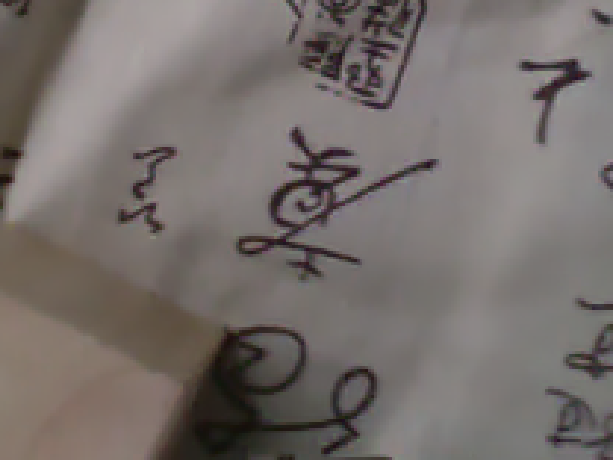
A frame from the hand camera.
I'd like the distance from the camera to the surface at (470, 443).
A. 470 millimeters
B. 302 millimeters

B

Could you check if the surface at (561, 263) is closer to the camera than 200 millimeters?
A. No
B. Yes

A

What is the depth value of the surface at (110, 42)?
A. 302 millimeters
B. 460 millimeters

A

Please estimate how far the surface at (508, 134) lies from the surface at (473, 414).
A. 63 millimeters
B. 33 millimeters
C. 118 millimeters

A

I'd like the distance from the camera to the surface at (473, 414).
A. 301 millimeters
B. 137 millimeters

A

Tell me the distance between the camera and the surface at (508, 134).
A. 298 millimeters
B. 149 millimeters

A

Say the depth of the surface at (319, 399).
A. 303 millimeters
B. 168 millimeters

A

